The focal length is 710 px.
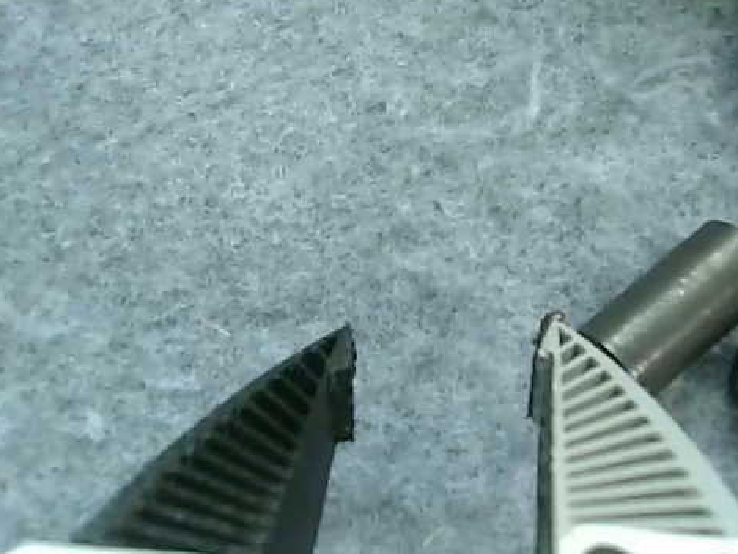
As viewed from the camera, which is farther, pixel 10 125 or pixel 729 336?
pixel 10 125

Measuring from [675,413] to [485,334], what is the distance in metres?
0.040

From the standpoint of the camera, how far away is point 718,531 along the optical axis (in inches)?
3.16

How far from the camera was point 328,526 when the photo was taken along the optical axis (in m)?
0.142

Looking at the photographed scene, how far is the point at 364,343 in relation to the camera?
0.146m

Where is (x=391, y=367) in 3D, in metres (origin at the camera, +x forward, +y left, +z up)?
(0.144, -0.004, -0.018)

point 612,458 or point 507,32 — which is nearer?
point 612,458

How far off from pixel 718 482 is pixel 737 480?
0.057 metres

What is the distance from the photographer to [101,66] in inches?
6.27

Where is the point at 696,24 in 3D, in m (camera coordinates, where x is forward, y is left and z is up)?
(0.148, -0.070, 0.054)

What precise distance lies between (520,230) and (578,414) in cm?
5.4

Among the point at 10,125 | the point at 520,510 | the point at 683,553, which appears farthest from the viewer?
the point at 10,125

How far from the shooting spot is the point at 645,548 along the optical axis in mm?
75

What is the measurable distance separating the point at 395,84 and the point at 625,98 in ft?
0.160

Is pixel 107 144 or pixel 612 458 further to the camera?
pixel 107 144

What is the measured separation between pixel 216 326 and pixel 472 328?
0.053m

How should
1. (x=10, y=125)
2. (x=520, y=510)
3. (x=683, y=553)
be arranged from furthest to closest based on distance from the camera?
(x=10, y=125) → (x=520, y=510) → (x=683, y=553)

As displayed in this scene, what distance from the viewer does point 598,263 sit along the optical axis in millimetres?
143

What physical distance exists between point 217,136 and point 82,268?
40 mm

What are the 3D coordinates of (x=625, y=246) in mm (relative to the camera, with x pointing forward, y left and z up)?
(143, -52, 6)

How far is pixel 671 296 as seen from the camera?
0.416ft

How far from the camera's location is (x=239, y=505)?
0.090 m

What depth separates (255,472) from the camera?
0.315 ft
